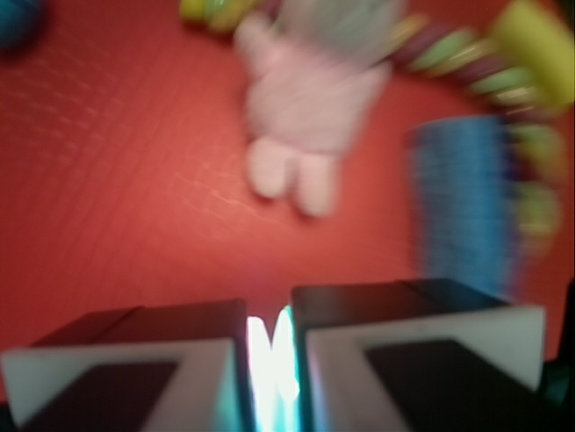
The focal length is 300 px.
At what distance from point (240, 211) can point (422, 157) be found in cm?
7.6

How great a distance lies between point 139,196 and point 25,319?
0.237 ft

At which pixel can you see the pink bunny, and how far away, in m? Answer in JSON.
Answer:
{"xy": [310, 100], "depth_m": 0.097}

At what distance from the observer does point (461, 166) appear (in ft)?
0.34

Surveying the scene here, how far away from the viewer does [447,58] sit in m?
0.11

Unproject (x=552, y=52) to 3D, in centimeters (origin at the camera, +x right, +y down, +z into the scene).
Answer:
(10.6, -6.4, 9.7)

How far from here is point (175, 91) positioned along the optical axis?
0.12 metres

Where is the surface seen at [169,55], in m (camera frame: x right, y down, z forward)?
(-0.044, -0.069, 0.121)

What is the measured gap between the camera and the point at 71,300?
4.63 inches

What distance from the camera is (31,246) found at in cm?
11.7

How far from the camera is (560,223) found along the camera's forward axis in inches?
5.03

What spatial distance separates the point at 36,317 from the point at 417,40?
0.19 m

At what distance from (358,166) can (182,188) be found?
0.07 metres

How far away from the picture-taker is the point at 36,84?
0.12 m

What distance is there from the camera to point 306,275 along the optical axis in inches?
4.80
